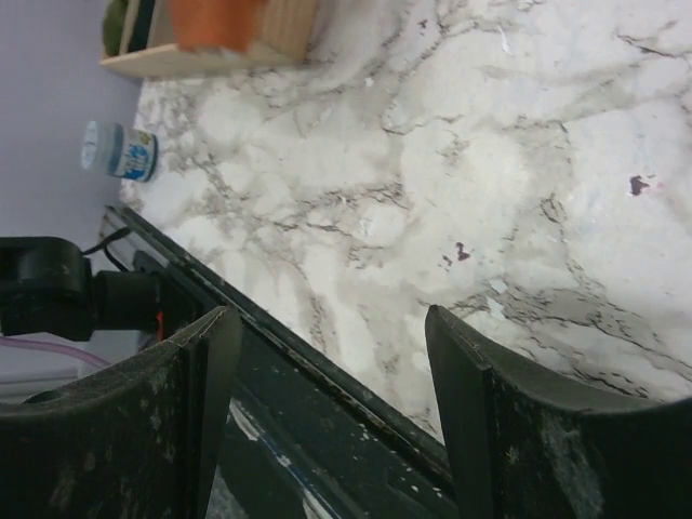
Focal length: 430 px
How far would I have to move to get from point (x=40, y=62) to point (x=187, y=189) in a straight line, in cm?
33.0 cm
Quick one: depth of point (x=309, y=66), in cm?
32.0 cm
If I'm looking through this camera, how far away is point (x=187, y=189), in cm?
45.8 cm
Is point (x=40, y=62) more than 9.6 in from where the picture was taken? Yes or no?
yes
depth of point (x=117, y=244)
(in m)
0.602 m
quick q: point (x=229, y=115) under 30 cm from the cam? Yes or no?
no
